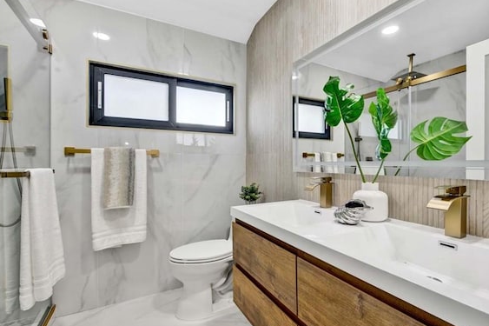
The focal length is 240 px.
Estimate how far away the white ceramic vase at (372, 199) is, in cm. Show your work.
Endpoints: (370, 182), (370, 222)
Real size ≈ 16.8 cm
Size in pixels = 222 − 182 = 40 px
Distance from the camera = focal length × real size ÷ size in pixels = 240 × 16.8 ÷ 40 = 100.8 cm
